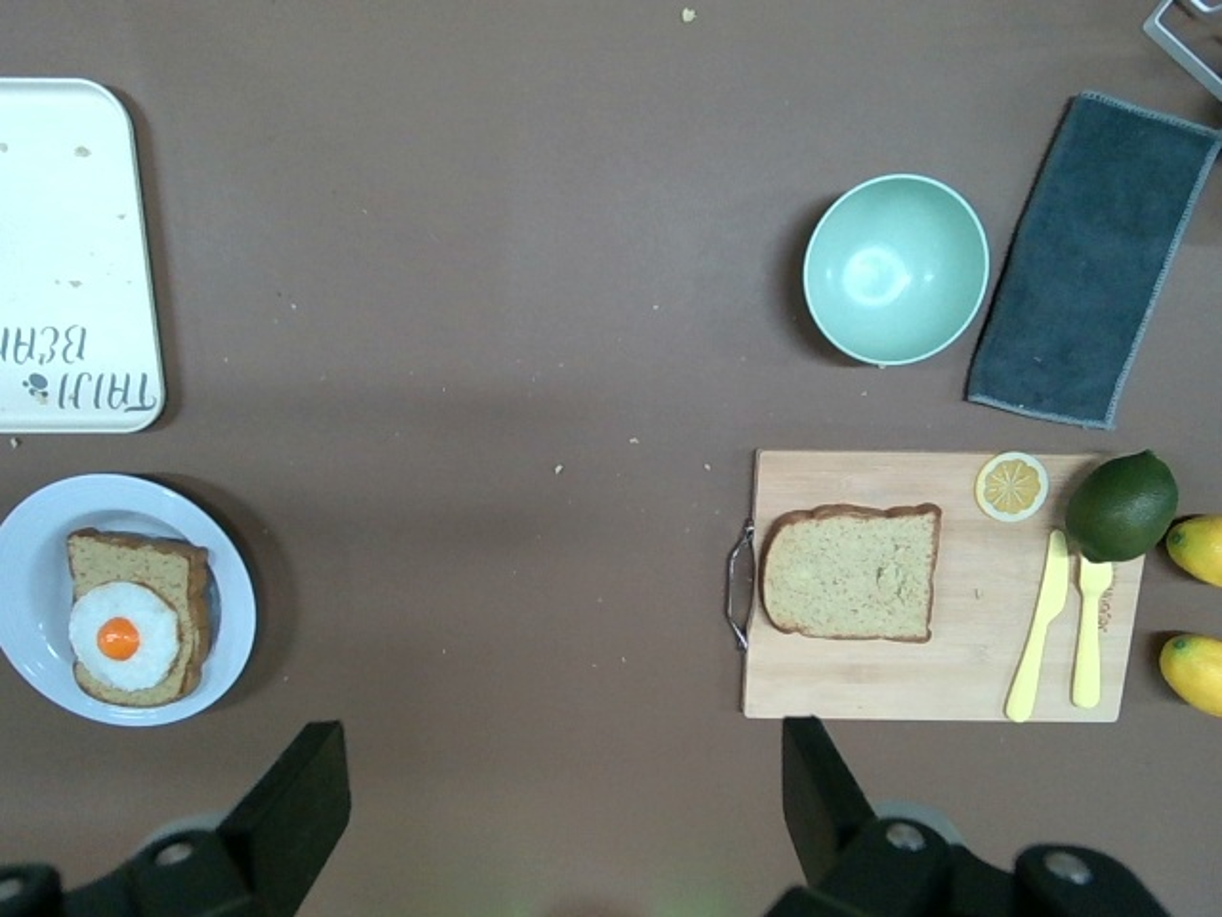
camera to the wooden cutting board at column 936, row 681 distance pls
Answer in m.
0.636
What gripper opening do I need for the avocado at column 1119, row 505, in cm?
8.7
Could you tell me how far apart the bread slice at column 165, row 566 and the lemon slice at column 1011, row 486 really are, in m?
0.684
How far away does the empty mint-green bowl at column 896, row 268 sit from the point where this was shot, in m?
0.570
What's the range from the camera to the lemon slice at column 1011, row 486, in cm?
59.8
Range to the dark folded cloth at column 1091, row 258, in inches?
22.5
